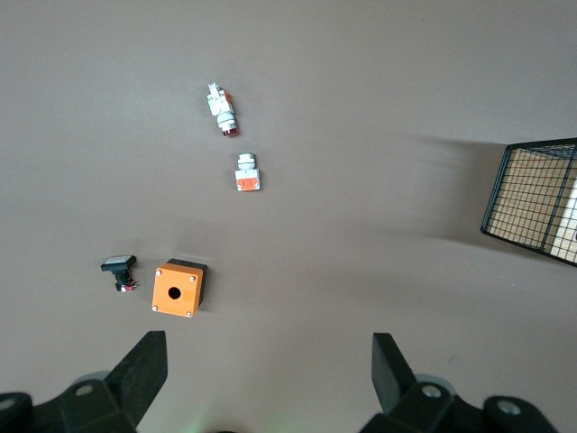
Q: What depth would a depth sensor at the camera report for the spot at pixel column 149, row 34?
[1] 58.2 centimeters [2] 20.3 centimeters [3] 11.9 centimeters [4] 34.3 centimeters
A: [1] 58.2 centimeters
Q: What depth would a depth sensor at the camera report for the spot at pixel column 552, row 150?
[1] 51.5 centimeters [2] 93.8 centimeters [3] 28.3 centimeters
A: [1] 51.5 centimeters
Q: What depth would a depth sensor at the camera report for the spot at pixel column 461, row 111?
[1] 58.8 centimeters [2] 27.2 centimeters [3] 12.6 centimeters
A: [1] 58.8 centimeters
Q: What depth would a depth sensor at the camera report for the spot at pixel column 72, row 363?
[1] 14.8 centimeters [2] 68.0 centimeters [3] 24.6 centimeters [4] 40.9 centimeters
A: [2] 68.0 centimeters
Q: What depth would a depth sensor at the camera report for the spot at pixel column 407, row 259?
[1] 33.4 centimeters [2] 63.0 centimeters [3] 9.4 centimeters [4] 17.7 centimeters
A: [2] 63.0 centimeters
